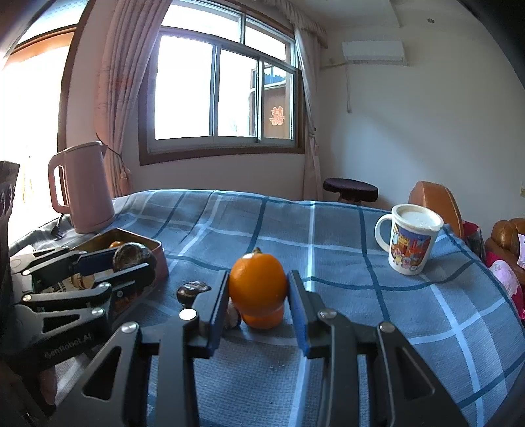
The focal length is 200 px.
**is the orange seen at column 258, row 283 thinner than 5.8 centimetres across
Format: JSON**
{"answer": true}

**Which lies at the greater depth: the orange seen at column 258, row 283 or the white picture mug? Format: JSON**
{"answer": "white picture mug"}

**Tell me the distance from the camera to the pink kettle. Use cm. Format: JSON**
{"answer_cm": 37.6}

